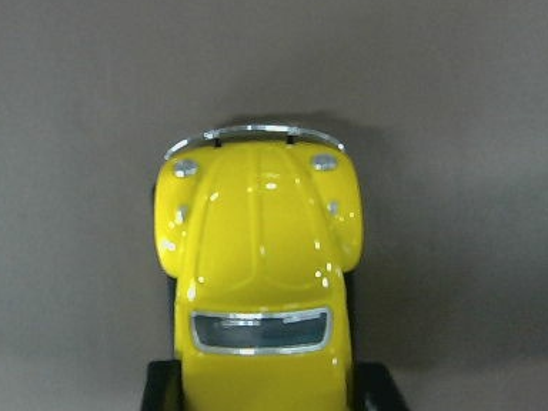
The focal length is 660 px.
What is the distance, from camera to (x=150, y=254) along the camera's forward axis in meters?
0.176

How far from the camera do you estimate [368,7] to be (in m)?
0.163

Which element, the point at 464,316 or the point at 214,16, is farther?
the point at 464,316

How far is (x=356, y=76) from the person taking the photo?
167 mm

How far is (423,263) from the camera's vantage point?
180 millimetres

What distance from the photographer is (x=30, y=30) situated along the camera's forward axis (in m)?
0.162

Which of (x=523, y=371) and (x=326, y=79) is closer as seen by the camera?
(x=326, y=79)

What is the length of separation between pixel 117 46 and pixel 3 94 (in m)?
0.033

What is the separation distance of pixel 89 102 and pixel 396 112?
3.09 inches

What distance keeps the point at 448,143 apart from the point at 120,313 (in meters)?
0.097

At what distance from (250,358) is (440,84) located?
0.270ft

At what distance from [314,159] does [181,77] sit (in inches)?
1.59

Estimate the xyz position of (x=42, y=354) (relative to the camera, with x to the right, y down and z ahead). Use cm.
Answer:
(-6.3, 4.1, 17.9)

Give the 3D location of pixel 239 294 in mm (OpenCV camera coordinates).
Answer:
(-8, 19, 146)

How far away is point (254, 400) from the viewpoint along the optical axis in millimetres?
144

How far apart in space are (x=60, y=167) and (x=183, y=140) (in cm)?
3.3

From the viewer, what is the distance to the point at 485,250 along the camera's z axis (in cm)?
18.0

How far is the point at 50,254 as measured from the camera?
0.571 ft

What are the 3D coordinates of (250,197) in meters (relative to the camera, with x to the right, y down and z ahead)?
(-0.005, -0.002, 0.149)

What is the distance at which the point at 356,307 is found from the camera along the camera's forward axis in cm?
18.2
